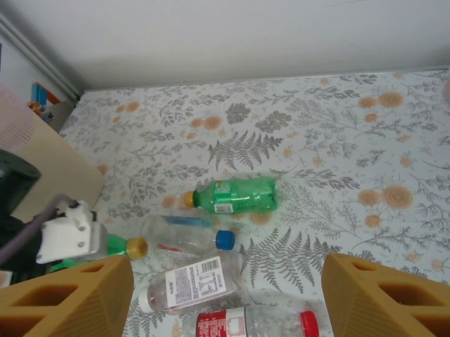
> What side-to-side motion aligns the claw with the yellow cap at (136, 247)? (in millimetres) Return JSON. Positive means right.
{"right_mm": -136}
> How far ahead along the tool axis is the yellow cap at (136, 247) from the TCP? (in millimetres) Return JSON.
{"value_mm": 252}
